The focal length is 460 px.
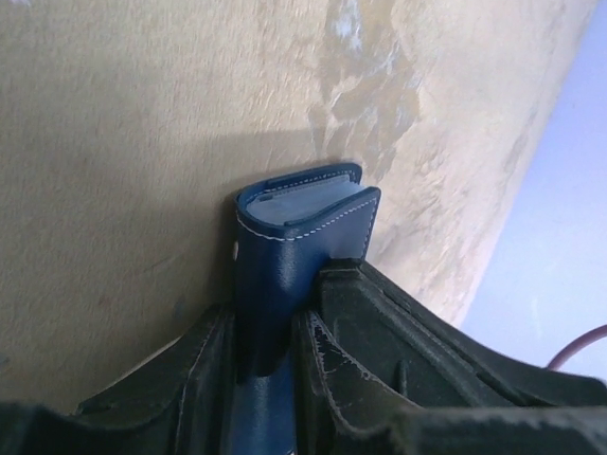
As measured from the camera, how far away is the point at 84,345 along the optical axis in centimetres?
11.2

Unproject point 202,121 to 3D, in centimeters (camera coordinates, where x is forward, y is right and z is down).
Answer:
(11.7, -2.6, -2.7)

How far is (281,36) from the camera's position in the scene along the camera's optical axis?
5.08 inches

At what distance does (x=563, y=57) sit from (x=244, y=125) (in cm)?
52.9

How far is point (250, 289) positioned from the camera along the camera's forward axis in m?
0.133

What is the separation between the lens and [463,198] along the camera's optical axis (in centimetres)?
38.8

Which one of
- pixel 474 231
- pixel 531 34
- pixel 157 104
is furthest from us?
pixel 474 231

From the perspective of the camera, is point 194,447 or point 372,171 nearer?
point 194,447

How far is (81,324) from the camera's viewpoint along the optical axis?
10.9 centimetres

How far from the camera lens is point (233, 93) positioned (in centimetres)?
12.2

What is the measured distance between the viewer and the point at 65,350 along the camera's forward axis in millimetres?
108

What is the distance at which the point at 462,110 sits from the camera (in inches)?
11.54

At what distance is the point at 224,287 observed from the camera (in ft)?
0.503

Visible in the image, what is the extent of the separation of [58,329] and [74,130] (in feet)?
0.154

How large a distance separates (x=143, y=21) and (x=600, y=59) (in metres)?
0.698

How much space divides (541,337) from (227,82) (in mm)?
736

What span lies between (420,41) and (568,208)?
56.6cm

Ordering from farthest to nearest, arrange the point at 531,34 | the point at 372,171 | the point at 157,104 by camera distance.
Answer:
1. the point at 531,34
2. the point at 372,171
3. the point at 157,104

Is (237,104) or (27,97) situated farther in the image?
(237,104)

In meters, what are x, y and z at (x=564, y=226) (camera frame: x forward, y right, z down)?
(0.669, 0.377, -0.001)

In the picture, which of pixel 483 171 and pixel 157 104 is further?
pixel 483 171

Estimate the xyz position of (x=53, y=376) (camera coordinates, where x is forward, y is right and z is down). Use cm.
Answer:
(10.8, -6.1, 3.6)

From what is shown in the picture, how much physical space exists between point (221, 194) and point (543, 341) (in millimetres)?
720
